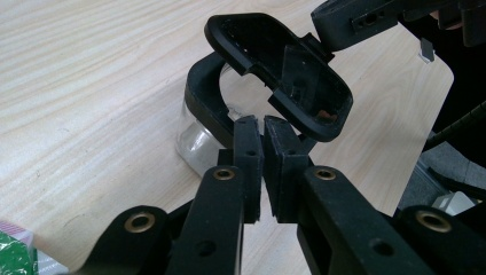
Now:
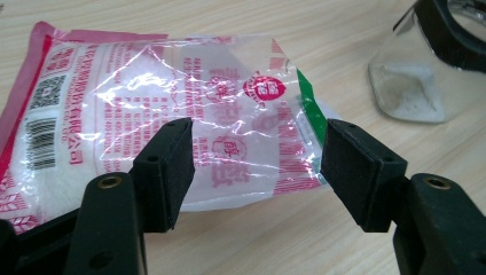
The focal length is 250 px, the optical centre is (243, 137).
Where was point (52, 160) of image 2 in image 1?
out of view
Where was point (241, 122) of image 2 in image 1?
out of view
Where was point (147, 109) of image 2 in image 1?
out of view
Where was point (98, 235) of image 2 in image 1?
on the gripper
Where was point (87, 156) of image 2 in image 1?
out of view
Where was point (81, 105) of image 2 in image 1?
out of view
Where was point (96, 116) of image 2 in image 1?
out of view
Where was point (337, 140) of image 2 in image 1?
on the gripper
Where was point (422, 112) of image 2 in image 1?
hidden
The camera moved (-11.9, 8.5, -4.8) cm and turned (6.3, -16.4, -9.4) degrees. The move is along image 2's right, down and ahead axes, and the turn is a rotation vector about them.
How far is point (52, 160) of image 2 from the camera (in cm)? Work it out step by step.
In image 1: out of view, so can't triangulate
Depth by eye: about 13.7 cm
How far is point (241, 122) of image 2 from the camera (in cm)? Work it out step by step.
In image 1: out of view, so can't triangulate
Depth by eye: about 15.5 cm
